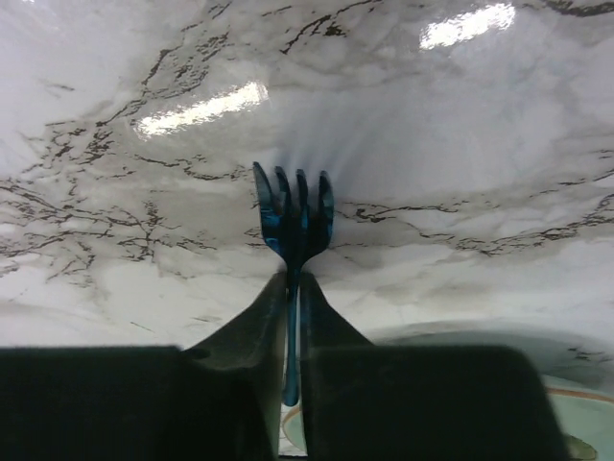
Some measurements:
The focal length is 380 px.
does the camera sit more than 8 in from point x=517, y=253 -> No.
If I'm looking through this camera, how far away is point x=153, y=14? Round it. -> 0.08 m.
